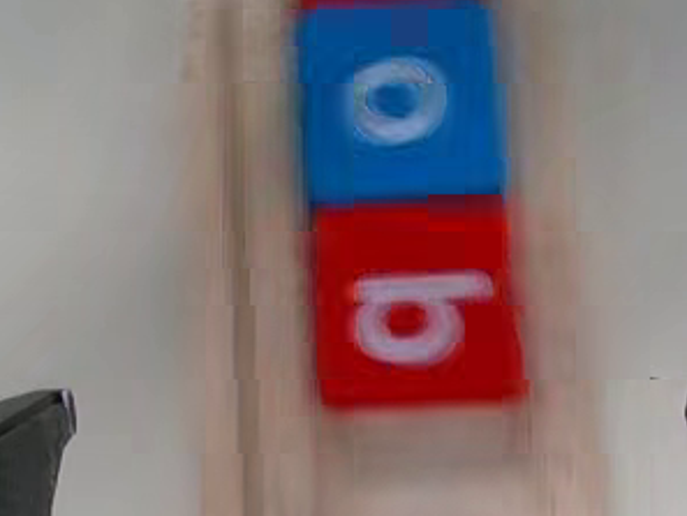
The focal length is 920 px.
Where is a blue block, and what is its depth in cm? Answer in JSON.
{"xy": [403, 116], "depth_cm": 13.4}
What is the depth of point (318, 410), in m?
0.14
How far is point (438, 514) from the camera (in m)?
0.14
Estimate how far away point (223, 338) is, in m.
0.15
